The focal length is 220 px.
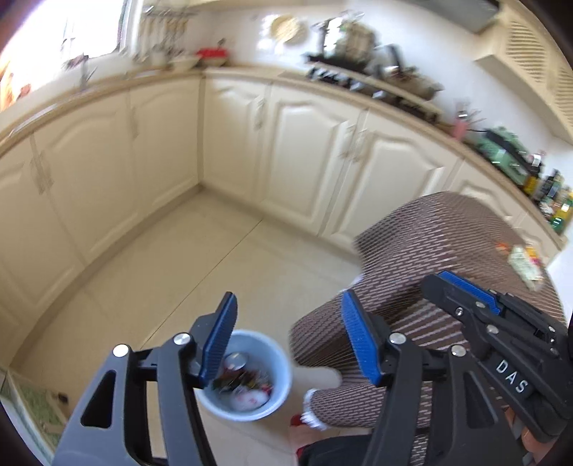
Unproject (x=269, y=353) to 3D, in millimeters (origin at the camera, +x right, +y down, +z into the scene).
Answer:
(-54, 327, 572)

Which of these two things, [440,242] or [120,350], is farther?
[440,242]

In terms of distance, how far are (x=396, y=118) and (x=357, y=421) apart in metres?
0.872

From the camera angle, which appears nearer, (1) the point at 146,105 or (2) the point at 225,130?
(1) the point at 146,105

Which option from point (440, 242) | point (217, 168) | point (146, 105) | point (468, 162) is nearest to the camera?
point (440, 242)

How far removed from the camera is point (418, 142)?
0.650 metres

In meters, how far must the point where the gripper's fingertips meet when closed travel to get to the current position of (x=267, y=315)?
0.793

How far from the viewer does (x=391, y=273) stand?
0.293 m

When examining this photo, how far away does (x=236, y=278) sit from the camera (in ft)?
3.174

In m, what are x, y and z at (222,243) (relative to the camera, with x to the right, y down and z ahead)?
(-0.336, 0.021, 1.097)

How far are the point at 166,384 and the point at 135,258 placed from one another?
1.117 m

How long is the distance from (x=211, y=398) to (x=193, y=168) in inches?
46.62

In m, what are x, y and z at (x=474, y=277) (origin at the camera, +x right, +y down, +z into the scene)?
(0.219, 0.045, 0.188)

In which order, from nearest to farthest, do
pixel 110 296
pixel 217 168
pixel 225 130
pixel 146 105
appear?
pixel 146 105 → pixel 110 296 → pixel 225 130 → pixel 217 168

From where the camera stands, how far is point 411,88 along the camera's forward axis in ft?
2.141

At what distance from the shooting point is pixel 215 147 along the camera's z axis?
1093 millimetres

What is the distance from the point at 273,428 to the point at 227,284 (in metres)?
0.634

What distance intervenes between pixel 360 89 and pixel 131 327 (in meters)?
1.360

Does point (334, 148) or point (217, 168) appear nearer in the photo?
point (334, 148)

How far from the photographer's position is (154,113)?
73.0 cm

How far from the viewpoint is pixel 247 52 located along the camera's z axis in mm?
1157

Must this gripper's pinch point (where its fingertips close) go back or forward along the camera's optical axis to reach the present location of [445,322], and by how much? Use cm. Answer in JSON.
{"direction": "forward", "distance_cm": 6.2}

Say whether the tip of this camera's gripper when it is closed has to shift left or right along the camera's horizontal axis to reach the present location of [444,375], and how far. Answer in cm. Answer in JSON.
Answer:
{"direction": "right", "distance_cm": 6.1}

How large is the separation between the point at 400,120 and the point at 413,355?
82.3 centimetres

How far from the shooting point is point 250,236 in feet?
3.840

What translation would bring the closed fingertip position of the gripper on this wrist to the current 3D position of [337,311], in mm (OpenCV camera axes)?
(90, 96, 251)

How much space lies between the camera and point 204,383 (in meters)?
0.064
